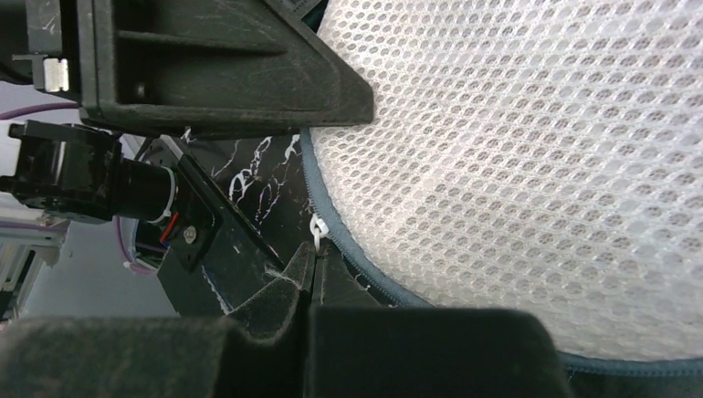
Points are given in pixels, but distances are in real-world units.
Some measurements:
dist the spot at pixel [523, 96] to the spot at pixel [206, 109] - 10 centimeters.
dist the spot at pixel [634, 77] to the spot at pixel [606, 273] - 5 centimeters.
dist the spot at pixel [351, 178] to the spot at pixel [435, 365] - 10 centimeters.
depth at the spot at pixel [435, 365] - 3 centimeters.
